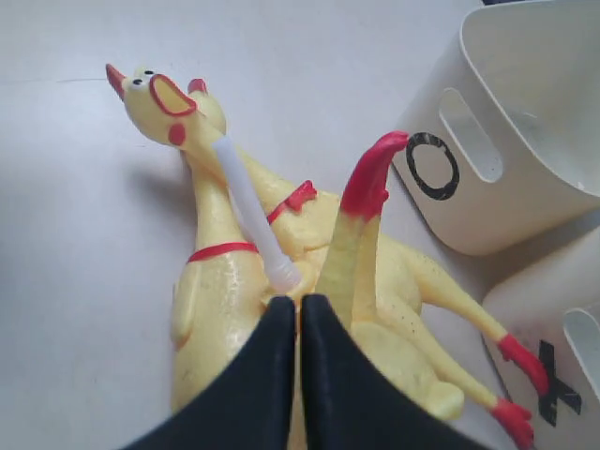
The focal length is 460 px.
[request] How far off is the raised leg at (361,202) from the spot at (22,398)?
1) 520 millimetres
2) 245 millimetres
[reply] 2
[request] What's the extra depth of the spot at (325,229) beyond the raised leg at (361,202)?
1) 127 millimetres
2) 257 millimetres
3) 1055 millimetres
4) 521 millimetres
[reply] 1
[request] Range to the spot at (58,172)?
1) 762 millimetres
2) 3516 millimetres
3) 355 millimetres
4) 1637 millimetres
[reply] 3
[request] How far away does the spot at (316,154) sit from the point where this was shot?
1) 432 millimetres
2) 665 millimetres
[reply] 1
